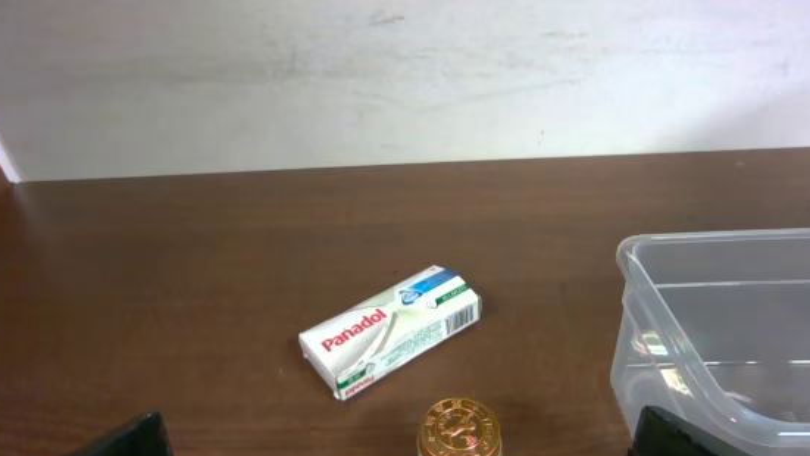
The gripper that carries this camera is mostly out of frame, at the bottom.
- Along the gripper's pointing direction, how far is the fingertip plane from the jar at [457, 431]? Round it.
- 0.10m.
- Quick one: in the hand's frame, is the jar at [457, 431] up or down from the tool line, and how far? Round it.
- 0.10m down.
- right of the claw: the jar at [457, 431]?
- Yes.
